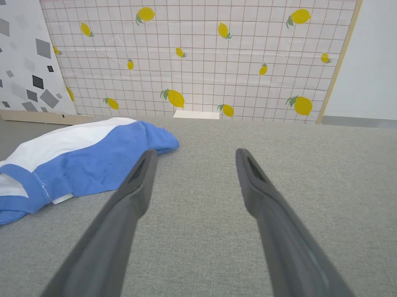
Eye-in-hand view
Tell me how much more distant pixel (x=47, y=119) is than pixel (x=184, y=126).
67.9 centimetres
Tell me how much more distant pixel (x=360, y=129) is than pixel (x=225, y=266).
21.4 centimetres
Tell me how much more distant pixel (x=78, y=98) is than the garment at pixel (x=49, y=169).
76.1 centimetres
